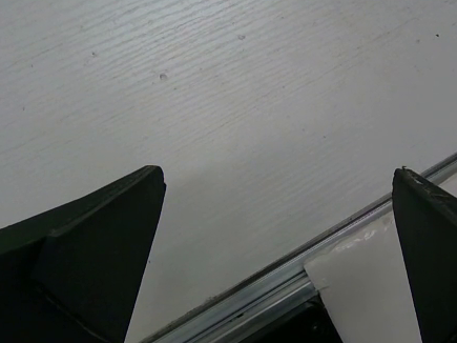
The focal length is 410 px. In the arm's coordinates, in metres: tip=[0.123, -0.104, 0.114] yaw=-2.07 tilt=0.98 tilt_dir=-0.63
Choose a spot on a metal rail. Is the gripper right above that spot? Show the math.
Metal rail: pixel (455, 159)
Going straight down, the gripper lands at: (250, 172)
Offset right in the picture ~ 0.137 m
Offset up in the picture ~ 0.008 m
Picture right, in the arm's axes = (cos(yaw), sin(yaw)) = (cos(-2.07), sin(-2.07)) = (-0.479, -0.878)
Picture up, in the arm's axes = (-sin(yaw), cos(yaw)) = (0.878, -0.479)
Move = offset right * picture right + offset up * picture up = 0.137 * (-0.479, -0.878) + 0.008 * (0.878, -0.479) = (-0.059, -0.124) m
Goal = tip + move = (0.123, -0.104) + (-0.059, -0.124) = (0.064, -0.228) m
Length of the move = sqrt((-0.059)**2 + (-0.124)**2) = 0.137 m
Lined up (within 0.02 m)? 0.137 >= 0.02, so no
